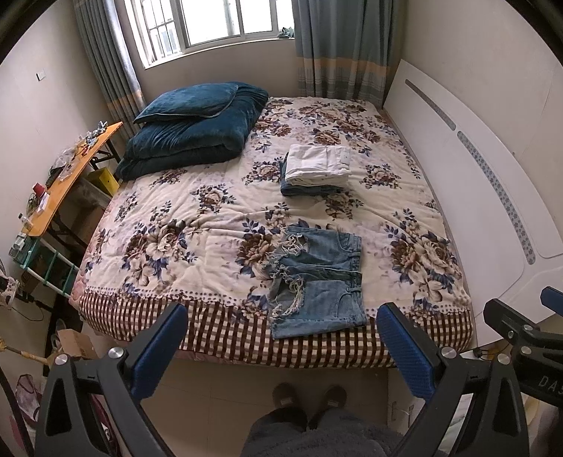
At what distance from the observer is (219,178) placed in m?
1.159

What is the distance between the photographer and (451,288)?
0.719 meters

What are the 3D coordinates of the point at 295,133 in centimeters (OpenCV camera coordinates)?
(8.4, -59.0, 134.9)

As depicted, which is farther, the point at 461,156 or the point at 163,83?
the point at 163,83

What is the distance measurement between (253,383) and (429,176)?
4.872ft

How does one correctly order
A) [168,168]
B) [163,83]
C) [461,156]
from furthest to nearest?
[163,83], [168,168], [461,156]

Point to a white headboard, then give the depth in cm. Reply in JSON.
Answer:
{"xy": [477, 192], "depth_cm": 73.0}

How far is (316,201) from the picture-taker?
3.340ft

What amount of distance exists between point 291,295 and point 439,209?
0.862 meters

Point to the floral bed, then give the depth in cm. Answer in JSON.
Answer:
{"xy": [190, 241], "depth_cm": 92.4}

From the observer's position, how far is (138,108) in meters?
1.806

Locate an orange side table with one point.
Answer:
(69,182)

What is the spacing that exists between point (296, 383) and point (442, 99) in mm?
1753

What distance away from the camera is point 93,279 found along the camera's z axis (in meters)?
0.837

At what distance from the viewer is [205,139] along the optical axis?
115.1 cm

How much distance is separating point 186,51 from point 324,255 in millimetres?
2217

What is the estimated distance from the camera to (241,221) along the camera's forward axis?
0.971m

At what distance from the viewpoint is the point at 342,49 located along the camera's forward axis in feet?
4.626

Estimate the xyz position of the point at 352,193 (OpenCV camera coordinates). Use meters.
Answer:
(0.335, -0.167, 1.040)

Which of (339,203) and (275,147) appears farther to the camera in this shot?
(275,147)
